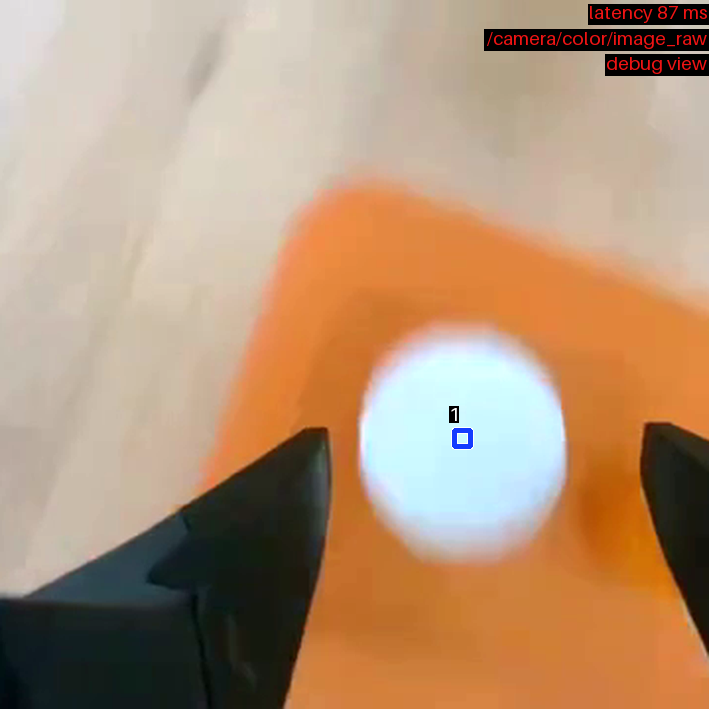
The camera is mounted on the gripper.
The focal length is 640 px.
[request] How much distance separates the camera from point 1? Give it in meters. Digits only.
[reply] 0.125
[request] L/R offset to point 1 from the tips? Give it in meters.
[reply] 0.006 left
